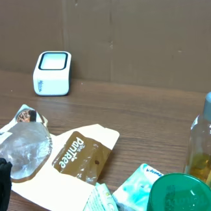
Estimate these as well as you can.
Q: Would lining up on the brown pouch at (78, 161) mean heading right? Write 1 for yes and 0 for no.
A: 0
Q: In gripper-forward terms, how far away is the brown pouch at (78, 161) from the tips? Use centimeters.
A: 15.0
